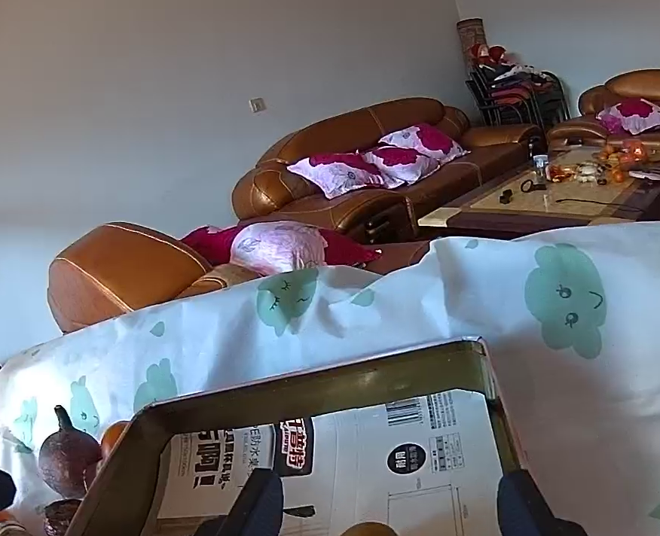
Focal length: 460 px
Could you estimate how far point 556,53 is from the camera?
Approximately 358.1 centimeters.
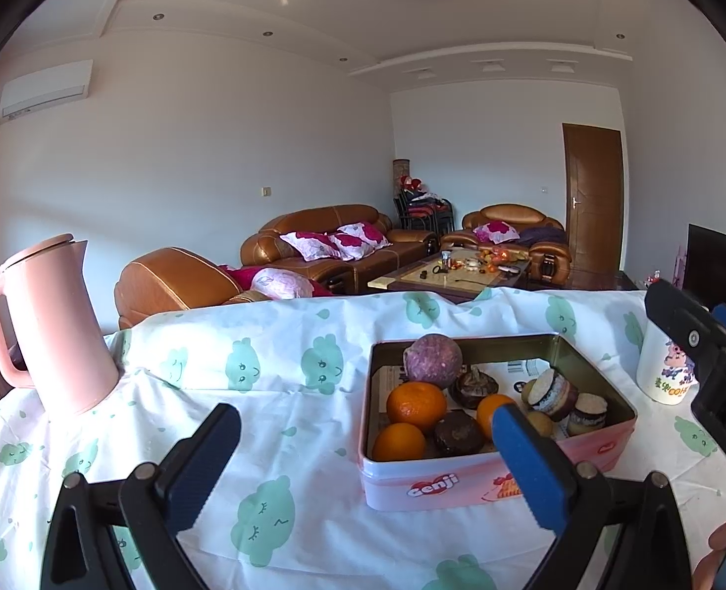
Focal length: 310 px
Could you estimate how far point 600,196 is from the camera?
Approximately 305.5 centimeters.
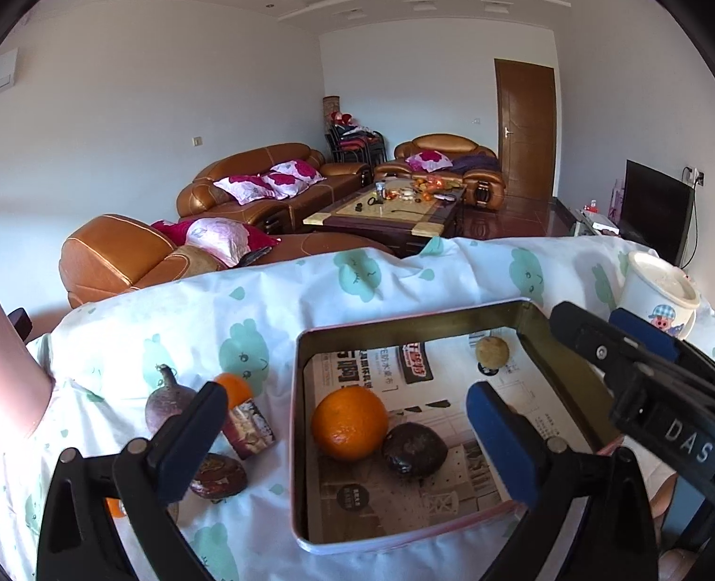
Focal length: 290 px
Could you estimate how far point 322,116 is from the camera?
Approximately 389.6 centimeters.
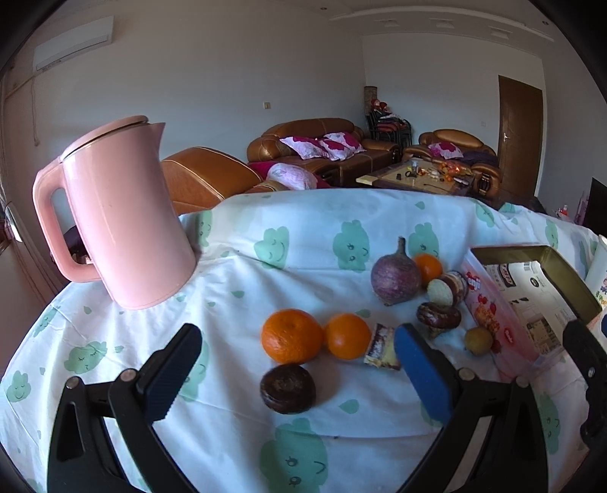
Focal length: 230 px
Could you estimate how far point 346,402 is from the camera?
Approximately 14.1 centimeters.
